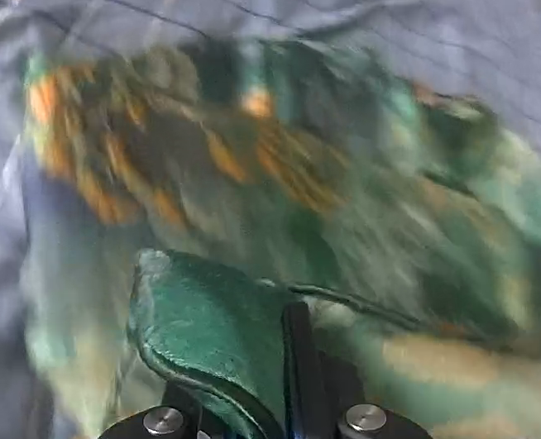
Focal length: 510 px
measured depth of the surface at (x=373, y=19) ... 20 inches.
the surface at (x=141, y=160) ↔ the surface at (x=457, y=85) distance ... 17 inches.
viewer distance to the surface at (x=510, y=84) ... 24 inches.
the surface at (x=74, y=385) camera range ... 7 inches.
